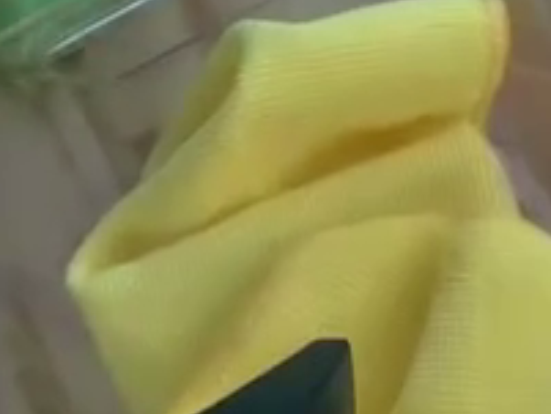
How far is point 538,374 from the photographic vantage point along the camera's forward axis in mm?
201

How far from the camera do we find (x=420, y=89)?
0.231 meters

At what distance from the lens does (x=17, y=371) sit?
321 millimetres

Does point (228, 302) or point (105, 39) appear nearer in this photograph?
point (228, 302)

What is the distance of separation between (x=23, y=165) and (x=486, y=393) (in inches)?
7.85

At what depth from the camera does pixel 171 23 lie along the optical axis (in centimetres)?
34.3

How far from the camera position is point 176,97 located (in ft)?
1.100

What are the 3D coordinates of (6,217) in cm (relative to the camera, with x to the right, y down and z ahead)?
(-8.9, 0.4, 33.6)

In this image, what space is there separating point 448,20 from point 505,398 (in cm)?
9.6

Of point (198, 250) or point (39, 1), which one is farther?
point (39, 1)

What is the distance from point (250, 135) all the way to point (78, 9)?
0.481 feet

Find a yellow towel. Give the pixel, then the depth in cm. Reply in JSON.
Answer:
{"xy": [429, 357], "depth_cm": 20.9}

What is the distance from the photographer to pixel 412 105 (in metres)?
0.234

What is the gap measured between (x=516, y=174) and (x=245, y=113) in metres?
0.117

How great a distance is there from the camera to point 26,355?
0.322m

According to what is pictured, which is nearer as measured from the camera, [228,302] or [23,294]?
[228,302]

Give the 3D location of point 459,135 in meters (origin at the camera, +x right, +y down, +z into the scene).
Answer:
(0.050, -0.020, 0.240)

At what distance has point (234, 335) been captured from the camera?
231mm
